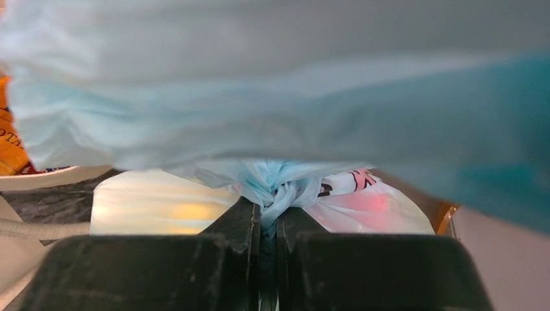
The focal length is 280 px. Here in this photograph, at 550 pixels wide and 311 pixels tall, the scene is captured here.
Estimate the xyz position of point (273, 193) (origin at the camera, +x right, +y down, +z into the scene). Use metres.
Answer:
(-0.001, 0.013, 0.100)

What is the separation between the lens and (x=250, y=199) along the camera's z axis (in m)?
0.108

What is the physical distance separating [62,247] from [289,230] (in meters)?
0.059

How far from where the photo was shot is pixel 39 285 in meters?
0.031

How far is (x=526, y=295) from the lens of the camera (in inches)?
16.09

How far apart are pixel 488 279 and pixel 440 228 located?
12.0 centimetres

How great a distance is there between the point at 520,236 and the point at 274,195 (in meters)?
0.527

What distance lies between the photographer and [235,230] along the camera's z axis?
83 millimetres

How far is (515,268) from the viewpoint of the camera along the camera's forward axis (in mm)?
435

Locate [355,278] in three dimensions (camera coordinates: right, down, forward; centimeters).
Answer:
(0.9, 1.4, 3.1)

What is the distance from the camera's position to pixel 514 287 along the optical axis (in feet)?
1.415

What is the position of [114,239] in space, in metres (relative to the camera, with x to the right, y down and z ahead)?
(-0.020, 0.010, 0.035)

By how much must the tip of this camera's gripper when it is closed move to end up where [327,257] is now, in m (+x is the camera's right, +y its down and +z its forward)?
(0.009, -0.005, -0.116)

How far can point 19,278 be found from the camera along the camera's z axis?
38.6 centimetres

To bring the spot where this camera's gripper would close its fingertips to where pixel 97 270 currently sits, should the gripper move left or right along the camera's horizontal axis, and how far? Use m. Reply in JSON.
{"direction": "left", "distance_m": 0.017}

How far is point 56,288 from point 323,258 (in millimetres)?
30

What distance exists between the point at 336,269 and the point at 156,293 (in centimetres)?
2.0

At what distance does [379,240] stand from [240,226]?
5.7 centimetres

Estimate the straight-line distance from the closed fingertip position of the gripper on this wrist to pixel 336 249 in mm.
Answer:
116

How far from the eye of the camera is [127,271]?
3.2 centimetres

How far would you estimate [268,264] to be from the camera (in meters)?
0.087
